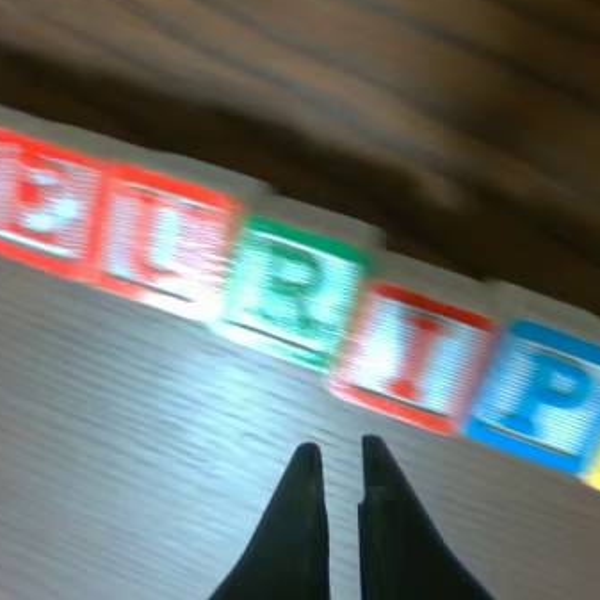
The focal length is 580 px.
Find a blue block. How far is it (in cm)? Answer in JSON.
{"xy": [556, 387], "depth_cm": 12.3}
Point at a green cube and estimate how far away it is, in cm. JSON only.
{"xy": [300, 273], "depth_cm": 12.5}
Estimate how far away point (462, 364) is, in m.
0.125
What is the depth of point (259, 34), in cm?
14.2
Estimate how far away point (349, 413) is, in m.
0.165
